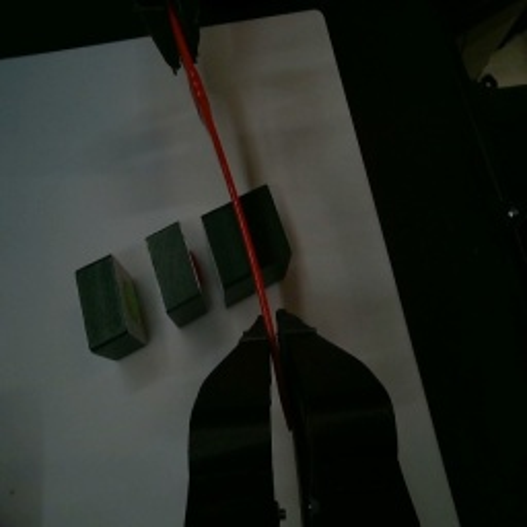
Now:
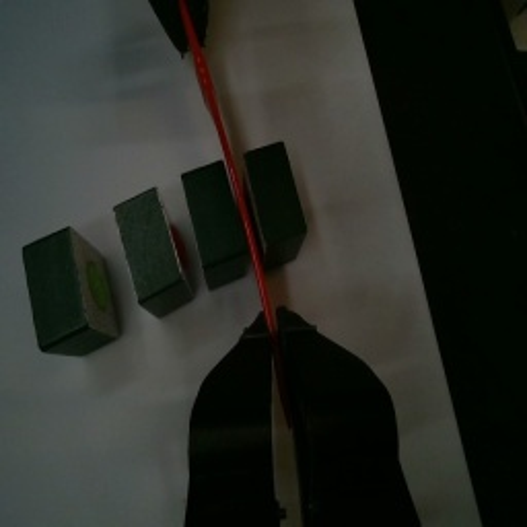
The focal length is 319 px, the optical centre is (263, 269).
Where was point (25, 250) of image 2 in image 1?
[78, 273]
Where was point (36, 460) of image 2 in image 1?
[81, 445]
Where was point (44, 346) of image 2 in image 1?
[93, 347]
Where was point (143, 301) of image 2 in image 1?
[169, 311]
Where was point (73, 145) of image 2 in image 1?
[107, 189]
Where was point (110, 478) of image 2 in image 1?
[141, 460]
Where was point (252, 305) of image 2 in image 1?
[255, 315]
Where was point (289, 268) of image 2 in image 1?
[286, 284]
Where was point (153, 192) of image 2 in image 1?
[176, 225]
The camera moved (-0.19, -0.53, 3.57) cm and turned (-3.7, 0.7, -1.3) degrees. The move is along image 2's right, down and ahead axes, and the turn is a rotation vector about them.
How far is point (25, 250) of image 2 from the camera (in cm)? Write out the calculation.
Same point in image 1: (78, 273)
Lens distortion: small
Corrected for the turn = (78, 273) rotated by (3.7, -0.7, 1.3) degrees = (73, 248)
Parallax in x = 73 - 25 = 48 px
Pixels from centre = 73 - 263 = -190 px
Depth = (focal length × move right - pixels from centre × move ahead) / parallax = (319 × (-0.19) - (-190) × 3.57) / 48 = (-60.61 - (-678.3)) / 48 = 617.69 / 48 = 12.9 cm
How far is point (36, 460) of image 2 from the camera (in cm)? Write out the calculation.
Same point in image 1: (81, 445)
Lens distortion: small, but non-square pixels can throw off triangulation
Depth ≈ 14.6 cm
